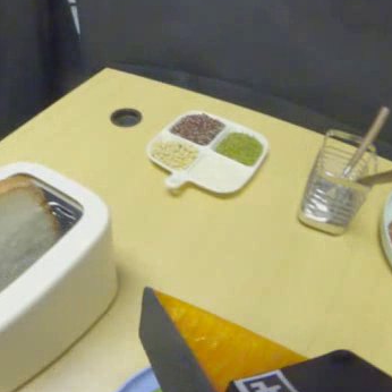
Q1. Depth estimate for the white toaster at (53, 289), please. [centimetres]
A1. Roughly 23.1 centimeters.

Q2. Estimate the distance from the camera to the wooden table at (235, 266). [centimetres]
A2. Roughly 44.9 centimeters.

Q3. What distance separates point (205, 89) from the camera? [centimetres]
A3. Roughly 80.1 centimeters.

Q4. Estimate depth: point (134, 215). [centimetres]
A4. Roughly 48.3 centimeters.

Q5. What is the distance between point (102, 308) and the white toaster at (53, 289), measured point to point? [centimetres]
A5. Roughly 14.0 centimeters.

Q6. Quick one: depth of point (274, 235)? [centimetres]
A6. Roughly 48.9 centimeters.

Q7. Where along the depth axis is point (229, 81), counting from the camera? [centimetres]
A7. Roughly 76.9 centimeters.

